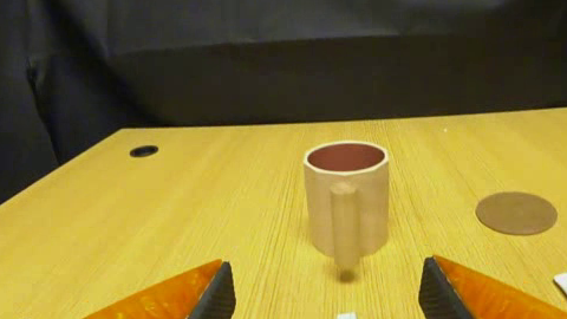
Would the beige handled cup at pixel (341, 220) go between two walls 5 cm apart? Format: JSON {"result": false}
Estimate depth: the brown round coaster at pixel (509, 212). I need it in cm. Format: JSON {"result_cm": 34.3}
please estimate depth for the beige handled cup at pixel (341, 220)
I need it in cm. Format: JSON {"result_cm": 24.9}
